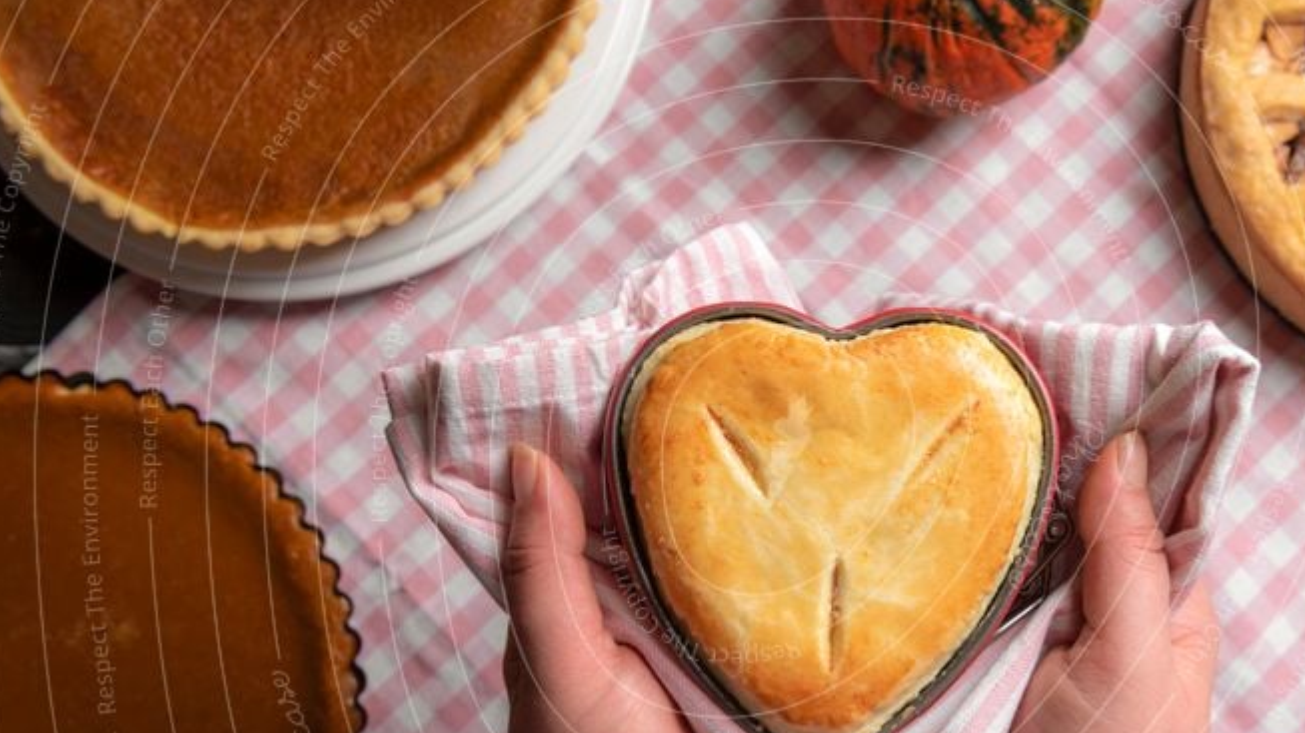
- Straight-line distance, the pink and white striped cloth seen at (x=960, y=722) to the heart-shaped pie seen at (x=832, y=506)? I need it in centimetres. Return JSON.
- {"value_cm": 7.4}
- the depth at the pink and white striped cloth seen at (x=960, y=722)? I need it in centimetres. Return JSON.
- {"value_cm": 54.5}
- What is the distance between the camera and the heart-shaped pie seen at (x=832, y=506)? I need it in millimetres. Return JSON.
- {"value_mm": 522}
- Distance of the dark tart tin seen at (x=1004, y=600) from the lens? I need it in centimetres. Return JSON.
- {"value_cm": 53.3}
